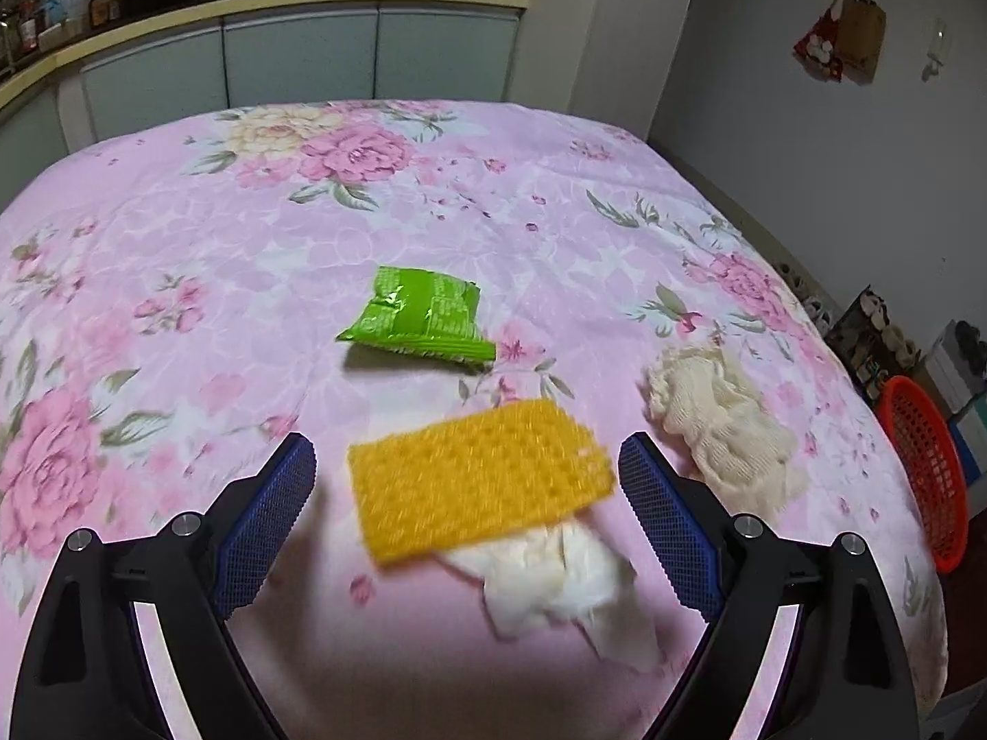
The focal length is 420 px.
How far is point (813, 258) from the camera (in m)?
1.471
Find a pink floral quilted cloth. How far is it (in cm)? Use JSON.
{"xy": [204, 256], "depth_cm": 19.4}
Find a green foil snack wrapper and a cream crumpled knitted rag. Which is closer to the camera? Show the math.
Green foil snack wrapper: pixel (417, 321), depth ≈ 16.0 cm
Cream crumpled knitted rag: pixel (719, 421), depth ≈ 13.9 cm
Depths: 13.9 < 16.0
Closer to the camera: cream crumpled knitted rag
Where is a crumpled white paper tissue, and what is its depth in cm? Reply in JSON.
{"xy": [554, 579], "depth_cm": 10.5}
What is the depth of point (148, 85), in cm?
63.3
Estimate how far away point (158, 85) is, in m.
0.648
